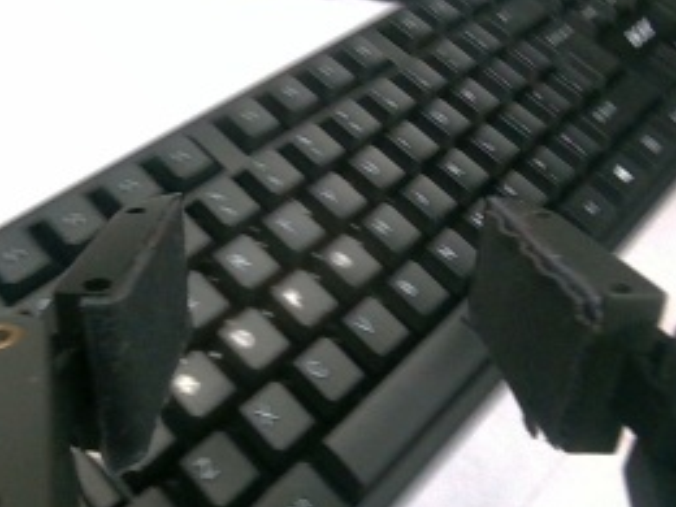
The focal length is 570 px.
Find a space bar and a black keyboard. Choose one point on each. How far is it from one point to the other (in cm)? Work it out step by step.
Space bar: at (367, 440), depth ≈ 14.2 cm
Black keyboard: at (544, 89), depth ≈ 21.6 cm
Offset across the image ≈ 13.9 cm
Depth offset = 21.6 − 14.2 = 7.4 cm
Total distance = √(offset across the image² + depth offset²) = √(13.9² + 7.4²) = 15.7 cm
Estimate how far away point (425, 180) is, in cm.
18.4
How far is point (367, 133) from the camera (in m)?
0.19
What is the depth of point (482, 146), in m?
0.20
